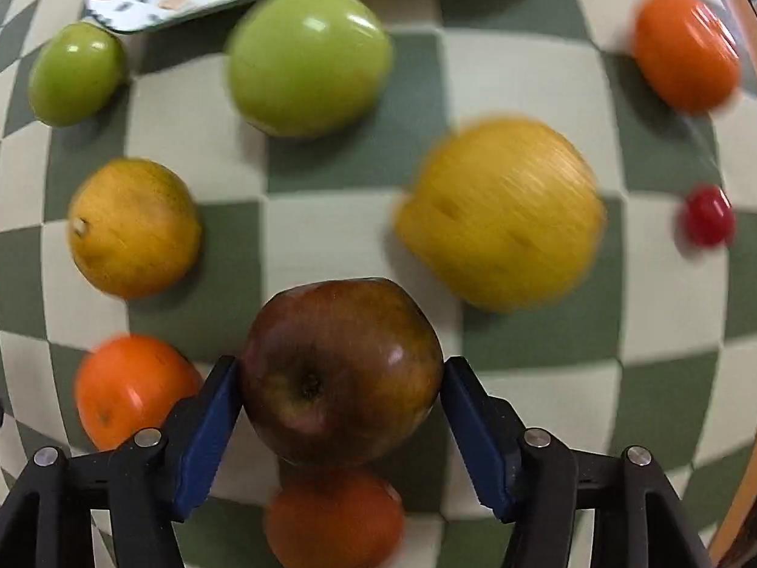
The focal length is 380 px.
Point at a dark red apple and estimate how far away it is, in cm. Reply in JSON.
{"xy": [342, 362], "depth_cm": 8.9}
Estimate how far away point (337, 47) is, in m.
0.105
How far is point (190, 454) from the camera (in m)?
0.068
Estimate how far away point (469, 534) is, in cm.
14.2
